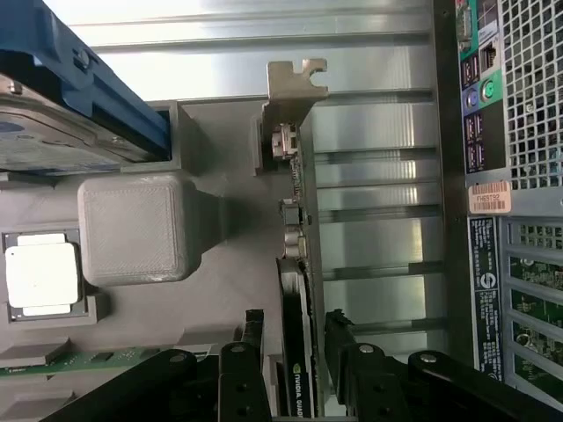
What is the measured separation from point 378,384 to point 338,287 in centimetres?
15.4

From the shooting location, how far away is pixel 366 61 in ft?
0.773

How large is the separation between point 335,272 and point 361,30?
16.7 cm

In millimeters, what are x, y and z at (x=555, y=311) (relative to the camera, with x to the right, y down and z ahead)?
(144, 51, 180)

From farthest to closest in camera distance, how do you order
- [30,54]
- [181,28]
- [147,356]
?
[181,28] → [147,356] → [30,54]

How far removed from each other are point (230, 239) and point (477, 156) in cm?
16.3

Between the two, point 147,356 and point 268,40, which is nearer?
point 147,356

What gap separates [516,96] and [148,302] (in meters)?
0.243

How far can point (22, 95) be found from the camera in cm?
8.8

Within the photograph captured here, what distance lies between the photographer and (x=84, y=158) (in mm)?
169

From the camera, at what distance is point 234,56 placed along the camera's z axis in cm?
23.3

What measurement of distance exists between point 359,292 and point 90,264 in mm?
187

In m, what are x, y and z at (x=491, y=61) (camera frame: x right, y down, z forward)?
(0.117, -0.085, 0.190)

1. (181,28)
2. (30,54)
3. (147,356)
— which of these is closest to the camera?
(30,54)

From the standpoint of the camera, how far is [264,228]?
9.10 inches

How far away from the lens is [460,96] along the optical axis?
0.219 metres

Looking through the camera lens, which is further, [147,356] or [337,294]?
[337,294]

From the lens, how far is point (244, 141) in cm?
23.0

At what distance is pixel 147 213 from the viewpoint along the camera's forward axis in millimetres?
87

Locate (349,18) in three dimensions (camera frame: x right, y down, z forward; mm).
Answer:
(47, -135, 235)

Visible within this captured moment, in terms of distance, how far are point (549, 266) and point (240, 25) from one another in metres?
0.236

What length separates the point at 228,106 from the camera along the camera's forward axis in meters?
0.230
